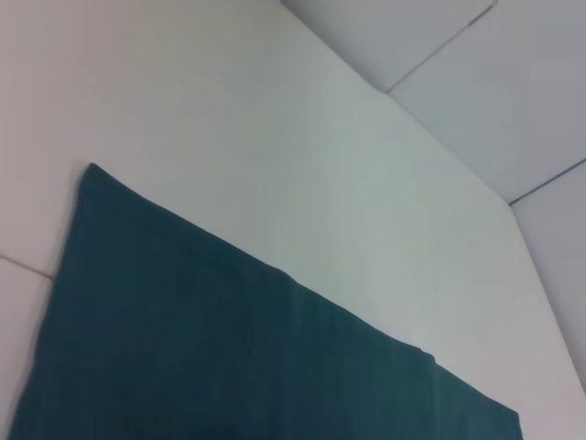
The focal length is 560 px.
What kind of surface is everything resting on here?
A pale surface with thin seams, like tiles
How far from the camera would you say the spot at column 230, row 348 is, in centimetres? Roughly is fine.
37 cm
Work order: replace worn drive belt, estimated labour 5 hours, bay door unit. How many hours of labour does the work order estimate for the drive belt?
The work order estimates 5 hours of labour.
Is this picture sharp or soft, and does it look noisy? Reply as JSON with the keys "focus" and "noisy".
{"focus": "soft", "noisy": false}
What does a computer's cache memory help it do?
Reach frequently used data faster
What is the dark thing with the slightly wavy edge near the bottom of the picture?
It looks like a piece of dark teal cloth with visible fold lines.
